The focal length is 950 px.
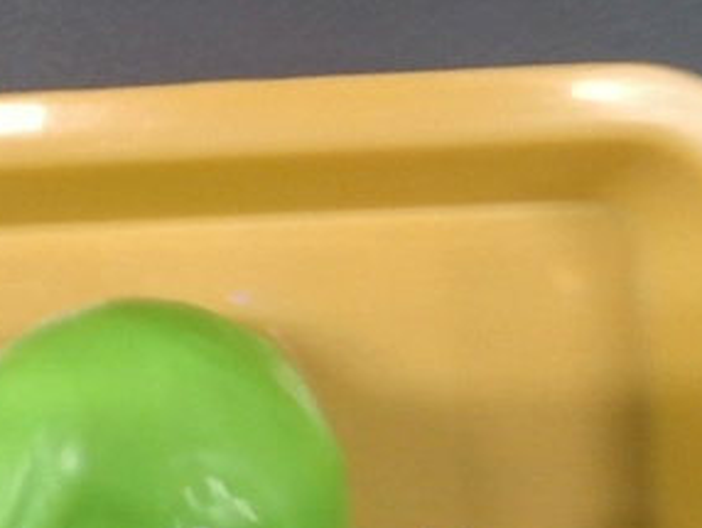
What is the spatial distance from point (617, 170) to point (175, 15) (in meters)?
0.10

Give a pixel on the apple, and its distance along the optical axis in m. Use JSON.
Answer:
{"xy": [131, 519], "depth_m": 0.138}

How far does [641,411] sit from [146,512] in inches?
4.74

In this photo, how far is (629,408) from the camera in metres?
0.22

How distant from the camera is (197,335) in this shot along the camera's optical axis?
154 millimetres

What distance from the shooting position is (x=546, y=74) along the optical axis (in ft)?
0.62

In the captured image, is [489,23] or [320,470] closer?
[320,470]

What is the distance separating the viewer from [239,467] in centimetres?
14.4

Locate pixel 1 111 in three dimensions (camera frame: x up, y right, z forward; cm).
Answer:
(3.0, -6.9, 17.9)

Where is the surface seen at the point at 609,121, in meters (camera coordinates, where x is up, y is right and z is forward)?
(0.028, 0.049, 0.192)

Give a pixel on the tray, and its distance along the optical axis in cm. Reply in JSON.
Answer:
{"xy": [573, 330], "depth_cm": 21.5}

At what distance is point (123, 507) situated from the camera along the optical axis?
13.8 centimetres

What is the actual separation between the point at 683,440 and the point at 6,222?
0.15 metres

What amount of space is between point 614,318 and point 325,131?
0.253ft

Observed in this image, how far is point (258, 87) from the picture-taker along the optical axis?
0.607ft

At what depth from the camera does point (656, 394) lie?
8.51 inches

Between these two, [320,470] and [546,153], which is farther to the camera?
[546,153]

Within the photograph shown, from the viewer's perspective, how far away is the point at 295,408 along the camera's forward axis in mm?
157
